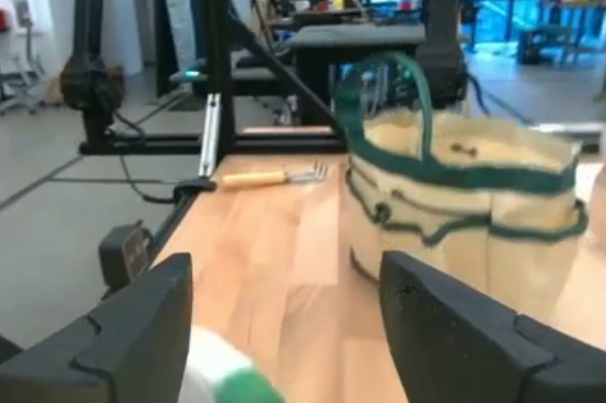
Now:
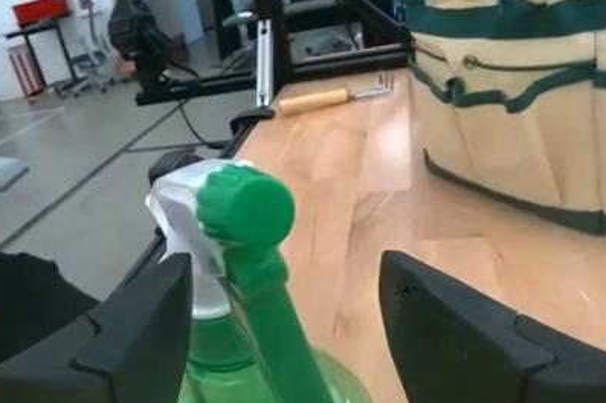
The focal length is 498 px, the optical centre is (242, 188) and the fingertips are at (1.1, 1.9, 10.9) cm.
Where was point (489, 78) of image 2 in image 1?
[410, 212]
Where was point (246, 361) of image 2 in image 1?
out of view
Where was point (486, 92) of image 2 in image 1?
[407, 223]
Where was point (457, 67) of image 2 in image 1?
[385, 195]
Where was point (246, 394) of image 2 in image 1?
out of view
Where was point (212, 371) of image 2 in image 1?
out of view
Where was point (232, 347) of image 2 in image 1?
out of view
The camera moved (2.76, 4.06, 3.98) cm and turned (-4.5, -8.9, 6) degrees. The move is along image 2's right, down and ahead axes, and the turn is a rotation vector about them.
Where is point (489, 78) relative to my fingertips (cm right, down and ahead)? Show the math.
In image 1: (410, 212)
Lens distortion: small
Corrected for the turn = (410, 212) rotated by (4.5, 8.9, -6) degrees = (501, 150)
Shift in y = 150 - 78 = 72 px
Pixels from centre = 150 - 188 = -38 px
Depth = (focal length * move down - pixels from centre * move ahead) / shift = (498 * 4.06 - (-38) * 3.98) / 72 = (2021.88 - (-151.24)) / 72 = 2173.12 / 72 = 30.2 cm
Right of the camera = (x - centre x) * depth / focal length = (489 - 242) * 30.2 / 498 = 15.0 cm
Down from the camera = (y - centre y) * depth / focal length = (78 - 188) * 30.2 / 498 = -6.7 cm
From the fingertips = (right, down, depth) - fingertips = (15.0, -6.7, 30.2) - (1.1, 1.9, 10.9) = (13.9, -8.6, 19.3) cm
Is that point where the fingertips would close? no
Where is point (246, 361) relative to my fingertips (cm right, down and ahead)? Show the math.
In image 1: out of view, so can't triangulate
Depth by eye: about 14.3 cm
Right of the camera = (x - centre x) * depth / focal length = (246 - 242) * 14.3 / 498 = 0.1 cm
Down from the camera = (y - centre y) * depth / focal length = (361 - 188) * 14.3 / 498 = 5.0 cm
From the fingertips = (right, down, depth) - fingertips = (0.1, 5.0, 14.3) - (1.1, 1.9, 10.9) = (-1.0, 3.1, 3.4) cm
Is that point where the fingertips would close? no
